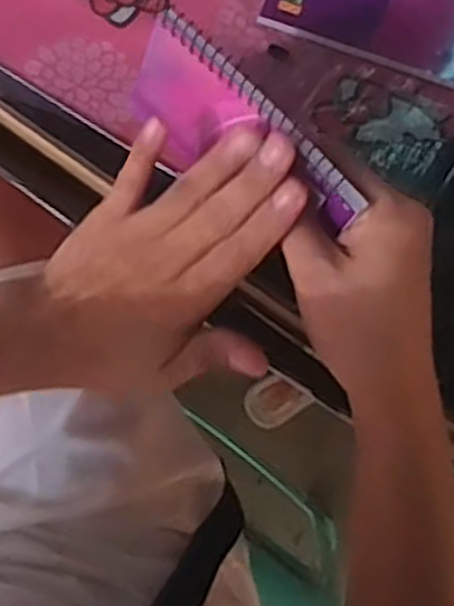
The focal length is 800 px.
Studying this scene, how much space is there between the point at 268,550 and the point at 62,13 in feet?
1.542

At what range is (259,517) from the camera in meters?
1.289

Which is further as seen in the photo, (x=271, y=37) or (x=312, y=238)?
(x=271, y=37)

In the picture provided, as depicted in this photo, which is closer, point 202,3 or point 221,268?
point 221,268

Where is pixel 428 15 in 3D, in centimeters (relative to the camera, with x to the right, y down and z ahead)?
(11.7, -16.6, 45.1)

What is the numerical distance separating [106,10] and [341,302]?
0.221 m

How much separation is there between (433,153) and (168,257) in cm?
16.2

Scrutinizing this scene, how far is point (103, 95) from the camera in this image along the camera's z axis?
437mm

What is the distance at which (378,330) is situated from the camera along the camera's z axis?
0.361m

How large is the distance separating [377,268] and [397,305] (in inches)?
0.72

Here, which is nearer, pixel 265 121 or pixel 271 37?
pixel 265 121

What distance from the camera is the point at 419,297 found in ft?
1.215

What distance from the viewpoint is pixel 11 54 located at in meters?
0.436

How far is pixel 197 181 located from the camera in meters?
0.376

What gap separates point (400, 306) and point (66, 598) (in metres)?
0.265

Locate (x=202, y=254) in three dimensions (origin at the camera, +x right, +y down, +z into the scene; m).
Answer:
(-0.012, -0.024, 0.383)

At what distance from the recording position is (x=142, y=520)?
1.695 feet

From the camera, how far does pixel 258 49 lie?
44.4 centimetres

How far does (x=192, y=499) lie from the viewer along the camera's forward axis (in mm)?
559

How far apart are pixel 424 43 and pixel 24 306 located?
26.6cm

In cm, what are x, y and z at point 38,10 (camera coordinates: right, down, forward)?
(-11.0, -16.9, 44.0)
